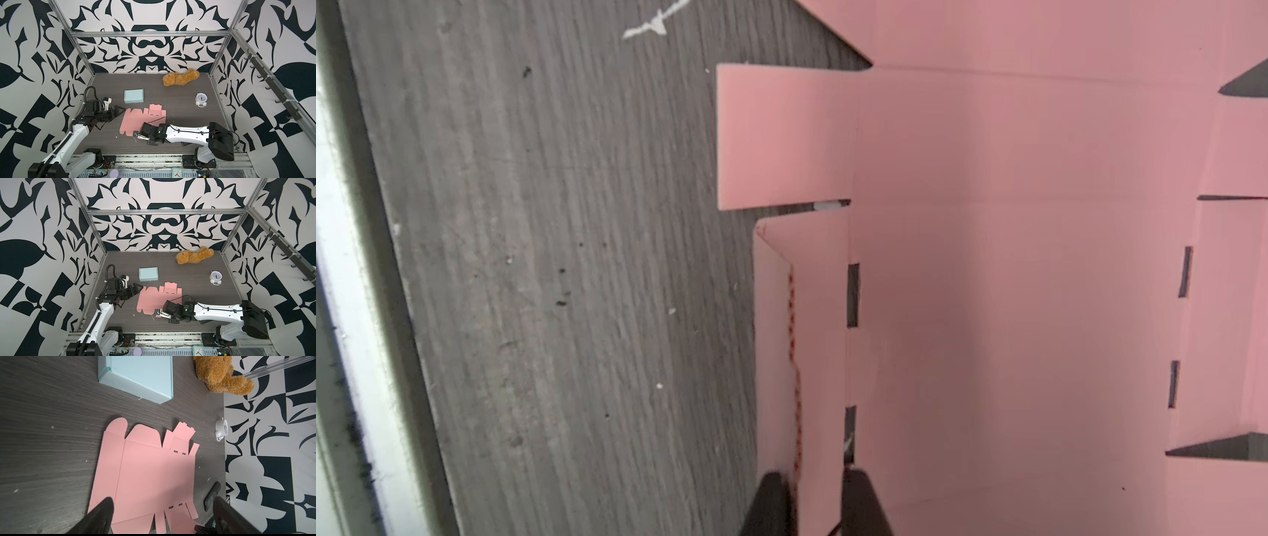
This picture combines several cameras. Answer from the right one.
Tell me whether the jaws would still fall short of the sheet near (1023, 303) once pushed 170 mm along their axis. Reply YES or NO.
NO
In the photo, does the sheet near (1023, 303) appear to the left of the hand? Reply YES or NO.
NO
